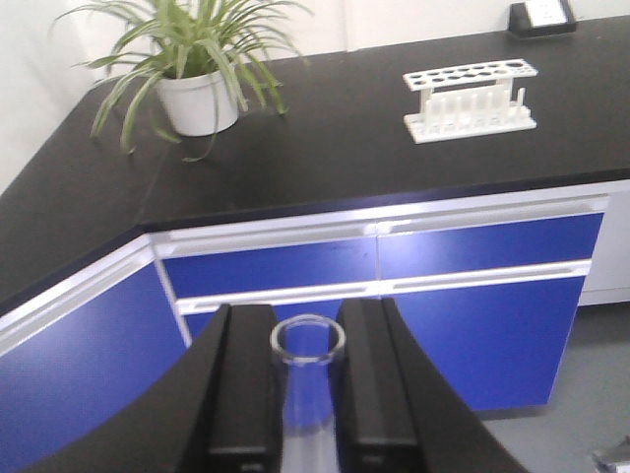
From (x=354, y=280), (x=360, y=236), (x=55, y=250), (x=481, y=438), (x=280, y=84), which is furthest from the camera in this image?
(x=280, y=84)

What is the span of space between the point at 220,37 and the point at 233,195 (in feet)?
1.122

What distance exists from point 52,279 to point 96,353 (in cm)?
18.3

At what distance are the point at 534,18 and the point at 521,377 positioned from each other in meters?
0.892

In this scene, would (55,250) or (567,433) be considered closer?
(55,250)

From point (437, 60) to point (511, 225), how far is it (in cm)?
53.5

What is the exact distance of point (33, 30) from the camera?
1030mm

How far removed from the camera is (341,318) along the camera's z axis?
0.121 m

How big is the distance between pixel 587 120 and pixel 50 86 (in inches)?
42.77

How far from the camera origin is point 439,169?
0.797 m

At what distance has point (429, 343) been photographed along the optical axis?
1.001 m

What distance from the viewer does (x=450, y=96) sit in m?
0.865

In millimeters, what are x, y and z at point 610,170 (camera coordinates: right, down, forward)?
(466, -68, 743)

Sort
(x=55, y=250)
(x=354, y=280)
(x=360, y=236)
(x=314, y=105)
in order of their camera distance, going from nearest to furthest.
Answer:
(x=55, y=250) → (x=360, y=236) → (x=354, y=280) → (x=314, y=105)

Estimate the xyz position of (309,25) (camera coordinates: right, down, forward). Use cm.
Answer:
(1.3, -50.7, 129.3)

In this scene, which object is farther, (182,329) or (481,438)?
(182,329)

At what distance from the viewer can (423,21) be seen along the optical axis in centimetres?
131.0

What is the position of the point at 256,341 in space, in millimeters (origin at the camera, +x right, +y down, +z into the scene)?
(-11, 28, 107)

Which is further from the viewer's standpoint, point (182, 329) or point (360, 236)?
point (182, 329)

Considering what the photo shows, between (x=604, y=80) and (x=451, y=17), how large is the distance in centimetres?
46.4

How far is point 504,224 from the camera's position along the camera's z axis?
0.828 metres

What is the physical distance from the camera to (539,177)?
75.0 cm

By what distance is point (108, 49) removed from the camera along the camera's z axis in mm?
1273
